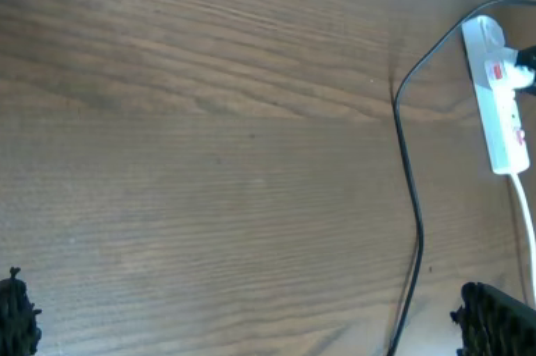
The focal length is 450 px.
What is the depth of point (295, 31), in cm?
42.2
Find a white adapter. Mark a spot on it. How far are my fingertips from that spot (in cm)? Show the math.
Where the fingertips would meet: at (253, 308), depth ≈ 9.5 cm
White adapter: at (497, 77), depth ≈ 56.3 cm
Ahead = object depth - fingertip depth = 56.3 - 9.5 = 46.8 cm
Right of the fingertips ≈ 30.1 cm
Down from the fingertips ≈ -12.3 cm
Total distance = √(ahead² + right² + down²) = √(46.8² + 30.1² + (-12.3)²) = 57.0 cm
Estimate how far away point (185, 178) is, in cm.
32.5
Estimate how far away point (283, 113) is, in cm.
39.2
